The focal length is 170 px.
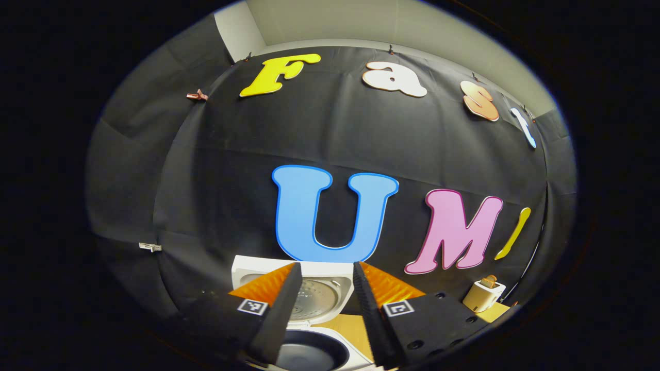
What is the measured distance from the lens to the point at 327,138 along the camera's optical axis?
418 millimetres

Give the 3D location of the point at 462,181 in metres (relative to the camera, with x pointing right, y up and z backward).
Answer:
(0.396, 0.022, -0.371)

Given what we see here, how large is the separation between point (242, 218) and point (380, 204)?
1.297ft

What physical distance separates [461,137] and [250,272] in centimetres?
65.5

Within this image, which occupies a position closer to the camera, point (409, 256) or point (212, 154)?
point (409, 256)

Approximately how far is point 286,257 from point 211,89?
2.809 feet

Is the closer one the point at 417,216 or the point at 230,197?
the point at 417,216

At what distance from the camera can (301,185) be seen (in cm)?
41.4

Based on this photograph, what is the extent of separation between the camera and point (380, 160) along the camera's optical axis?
0.40 m

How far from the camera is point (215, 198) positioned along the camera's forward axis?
0.45 m

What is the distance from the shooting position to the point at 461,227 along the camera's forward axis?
0.36m

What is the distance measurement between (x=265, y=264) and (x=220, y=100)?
26.81 inches

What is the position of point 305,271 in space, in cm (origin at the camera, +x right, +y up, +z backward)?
(-3.8, -15.5, -23.5)

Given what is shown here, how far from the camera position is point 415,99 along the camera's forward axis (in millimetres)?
398

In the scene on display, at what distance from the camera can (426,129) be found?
38.9 centimetres

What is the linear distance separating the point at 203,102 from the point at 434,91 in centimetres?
92.2

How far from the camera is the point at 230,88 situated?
0.47m

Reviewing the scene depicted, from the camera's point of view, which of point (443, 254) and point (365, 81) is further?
point (365, 81)

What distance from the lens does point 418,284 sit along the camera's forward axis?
0.39 m

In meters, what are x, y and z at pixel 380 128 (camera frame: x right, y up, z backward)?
(0.141, 0.186, -0.405)

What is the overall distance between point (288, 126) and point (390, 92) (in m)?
0.34
